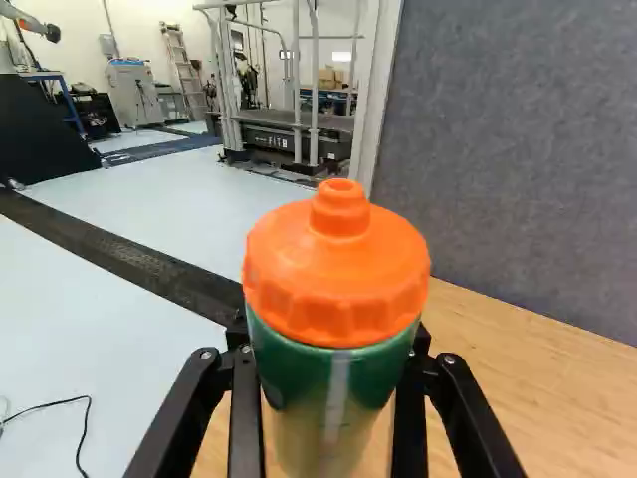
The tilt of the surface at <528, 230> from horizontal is 89 deg.
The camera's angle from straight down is 58 deg.
